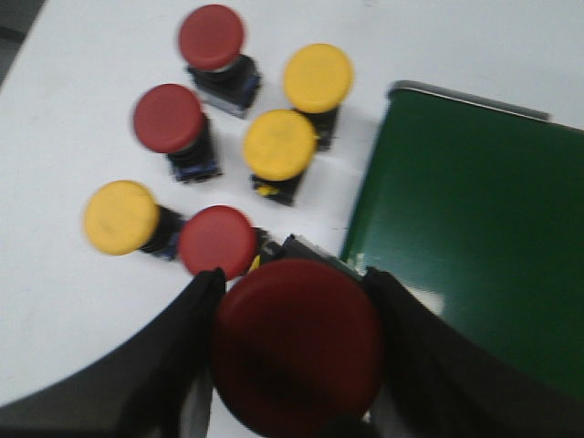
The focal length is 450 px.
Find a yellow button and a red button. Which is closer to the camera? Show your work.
Yellow button: pixel (122, 213), depth ≈ 22.6 cm
Red button: pixel (297, 347), depth ≈ 9.6 cm
Comparison: 9.6 < 22.6
Closer to the camera: red button
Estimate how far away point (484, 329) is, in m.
0.21
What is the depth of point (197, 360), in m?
0.10
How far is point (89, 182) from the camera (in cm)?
30.9
